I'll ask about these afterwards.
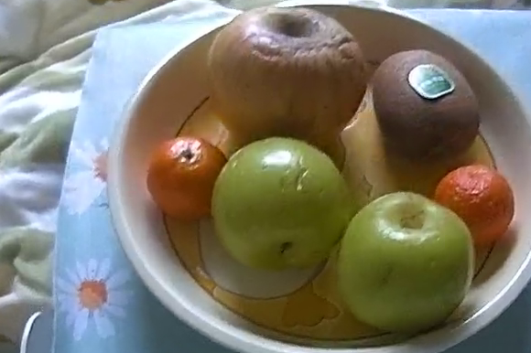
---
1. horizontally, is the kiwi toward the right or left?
right
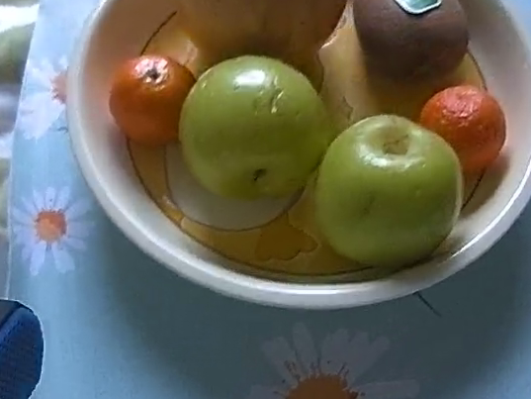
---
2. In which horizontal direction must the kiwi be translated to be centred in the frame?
left
